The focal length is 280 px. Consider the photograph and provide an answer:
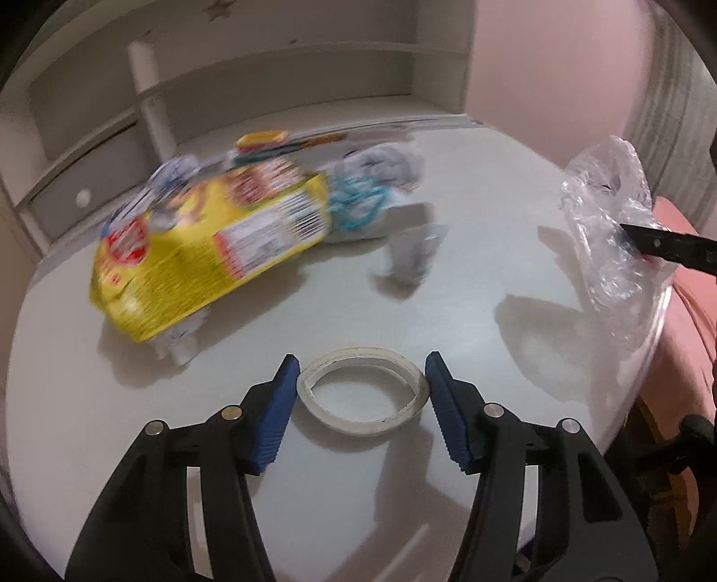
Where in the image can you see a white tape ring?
[363,394]

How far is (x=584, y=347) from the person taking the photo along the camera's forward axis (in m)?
0.14

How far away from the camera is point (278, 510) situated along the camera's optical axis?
0.09 metres

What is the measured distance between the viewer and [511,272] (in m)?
0.17

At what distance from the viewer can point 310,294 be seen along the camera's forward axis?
0.16m

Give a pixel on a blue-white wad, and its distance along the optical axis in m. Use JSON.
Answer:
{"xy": [363, 206], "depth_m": 0.166}

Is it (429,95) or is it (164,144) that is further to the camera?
(429,95)

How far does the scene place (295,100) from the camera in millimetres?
394

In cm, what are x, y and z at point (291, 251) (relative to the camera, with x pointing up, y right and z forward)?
(2.1, -3.5, 14.0)

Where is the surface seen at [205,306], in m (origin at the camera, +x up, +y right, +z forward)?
(-0.008, -0.077, 0.122)

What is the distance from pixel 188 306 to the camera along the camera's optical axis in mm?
117

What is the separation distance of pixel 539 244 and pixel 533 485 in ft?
0.60

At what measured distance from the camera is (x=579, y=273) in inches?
6.99

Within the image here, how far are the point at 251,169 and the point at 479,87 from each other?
76.0cm

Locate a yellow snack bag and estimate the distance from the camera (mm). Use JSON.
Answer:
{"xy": [206, 251], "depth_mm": 118}

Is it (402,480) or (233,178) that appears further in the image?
(233,178)

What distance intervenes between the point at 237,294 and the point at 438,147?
11.07 inches

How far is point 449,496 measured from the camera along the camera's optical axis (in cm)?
9.5

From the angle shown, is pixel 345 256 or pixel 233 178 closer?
pixel 233 178

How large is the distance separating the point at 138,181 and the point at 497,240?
16.46 inches
